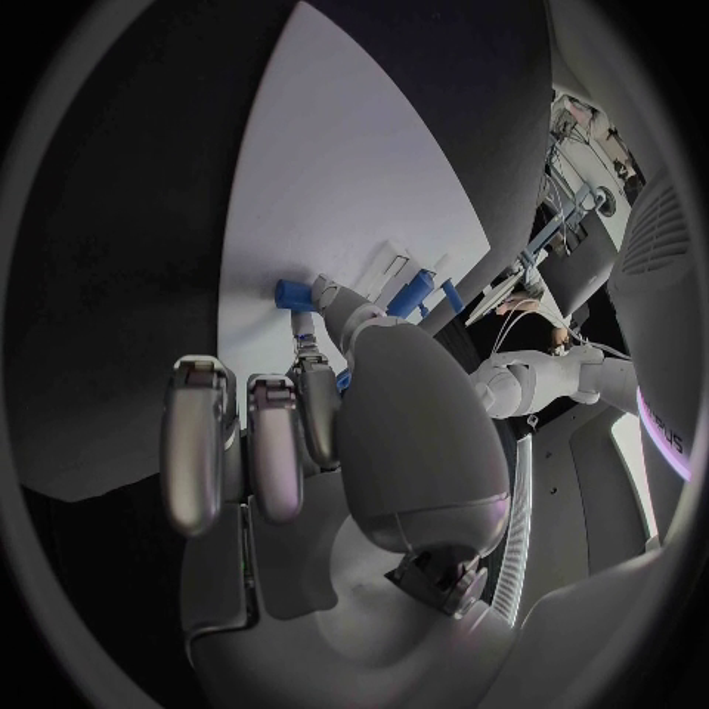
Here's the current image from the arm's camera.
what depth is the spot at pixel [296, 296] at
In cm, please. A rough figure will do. It's about 12 cm away.
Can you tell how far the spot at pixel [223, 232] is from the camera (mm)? Approximately 76 mm.
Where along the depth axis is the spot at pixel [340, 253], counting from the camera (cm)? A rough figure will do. Its depth is about 13 cm.
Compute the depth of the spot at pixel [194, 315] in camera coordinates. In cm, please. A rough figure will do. I'd estimate 10 cm.
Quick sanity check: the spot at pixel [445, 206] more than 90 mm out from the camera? Yes.
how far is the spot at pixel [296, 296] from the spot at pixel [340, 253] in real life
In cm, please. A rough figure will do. Roughly 4 cm.
